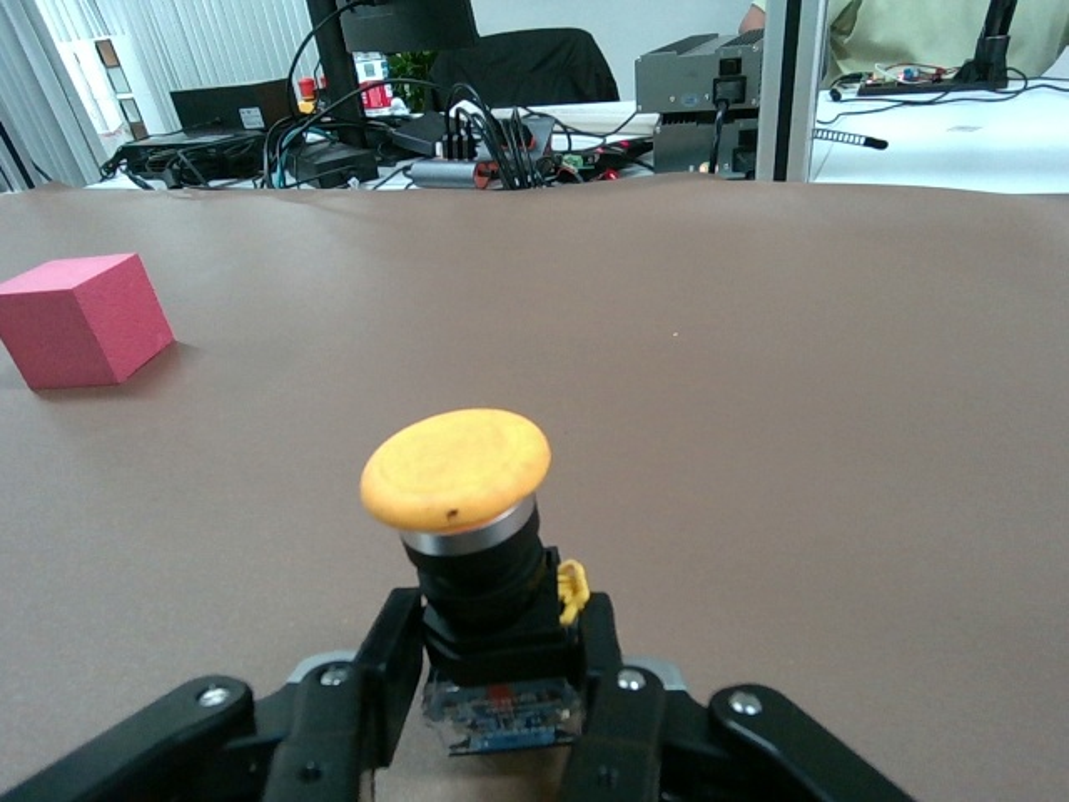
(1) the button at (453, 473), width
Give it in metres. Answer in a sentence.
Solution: A grasp on the button at (453, 473) requires a jaw opening of about 0.038 metres.
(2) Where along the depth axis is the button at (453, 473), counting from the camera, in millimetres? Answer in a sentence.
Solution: The button at (453, 473) has a depth from the camera of 124 millimetres.
